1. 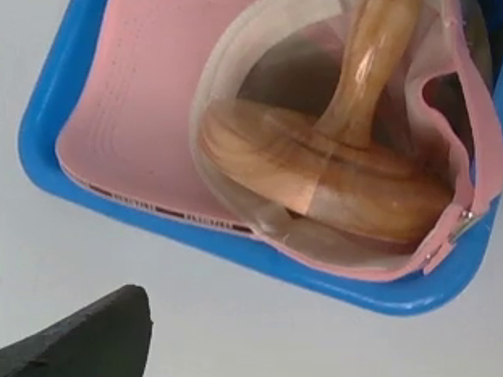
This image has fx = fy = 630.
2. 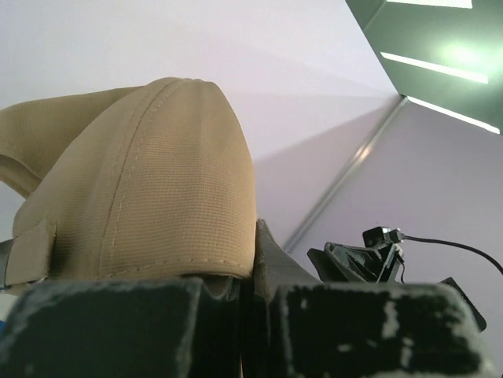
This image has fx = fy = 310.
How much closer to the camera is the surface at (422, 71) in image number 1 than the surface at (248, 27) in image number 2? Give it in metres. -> 0.304
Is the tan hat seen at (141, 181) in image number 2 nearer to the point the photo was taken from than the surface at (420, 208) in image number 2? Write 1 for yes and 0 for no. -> 1
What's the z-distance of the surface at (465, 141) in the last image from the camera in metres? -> 0.890
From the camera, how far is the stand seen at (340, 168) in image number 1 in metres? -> 0.310
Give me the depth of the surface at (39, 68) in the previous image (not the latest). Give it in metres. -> 0.632
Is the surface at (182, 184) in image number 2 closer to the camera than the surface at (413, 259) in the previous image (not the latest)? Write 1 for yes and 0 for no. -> 1
